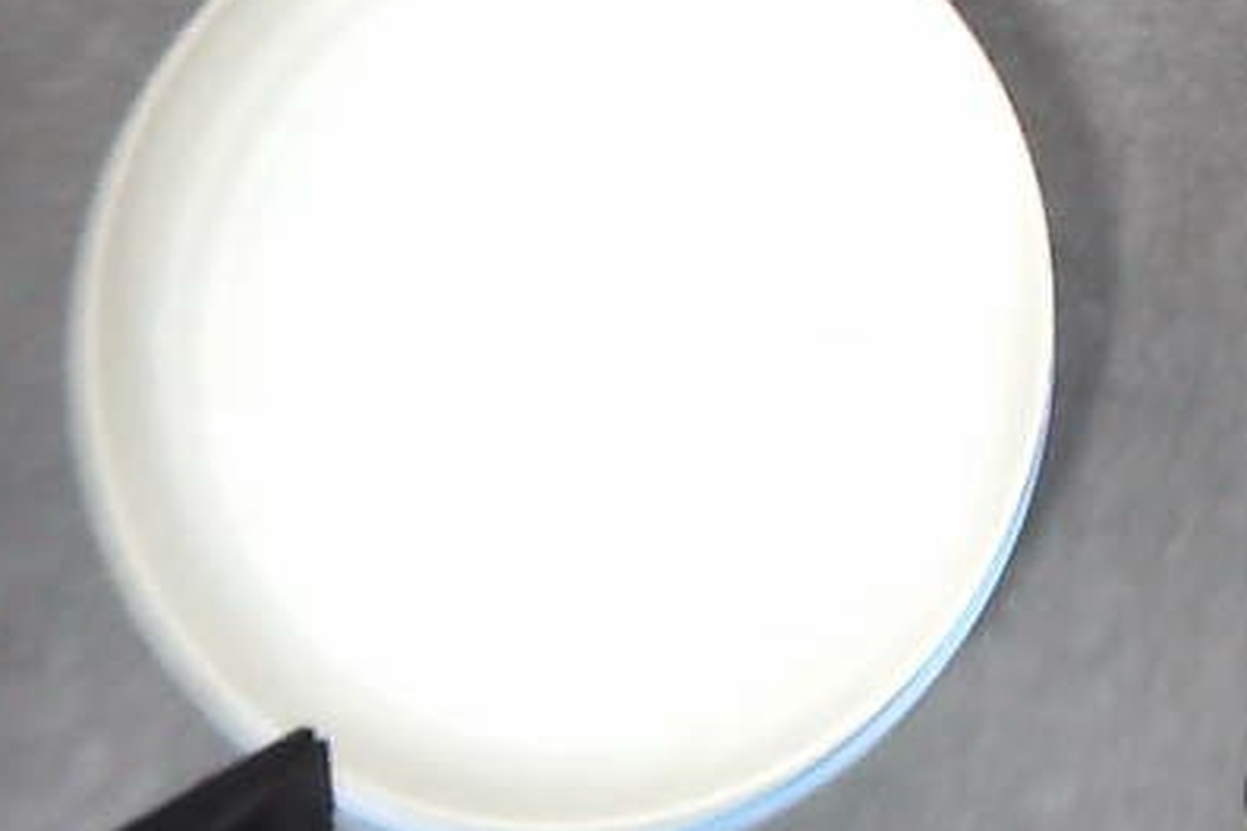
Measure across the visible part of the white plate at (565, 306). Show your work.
Actual span ≈ 22.0 cm
Edge pixels: (74, 347), (1050, 347)
Span in the image = 1050 - 74 = 976 px
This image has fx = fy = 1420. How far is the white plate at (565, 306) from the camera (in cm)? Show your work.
Depth = focal length × actual span / span in the image = 1420 × 22.0 / 976 = 32.0 cm
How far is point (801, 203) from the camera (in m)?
0.319
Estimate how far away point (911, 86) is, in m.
0.312
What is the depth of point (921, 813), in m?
0.292
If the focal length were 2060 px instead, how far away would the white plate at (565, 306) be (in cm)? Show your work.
Depth = focal length × actual span / span in the image = 2060 × 22.0 / 976 = 46.4 cm
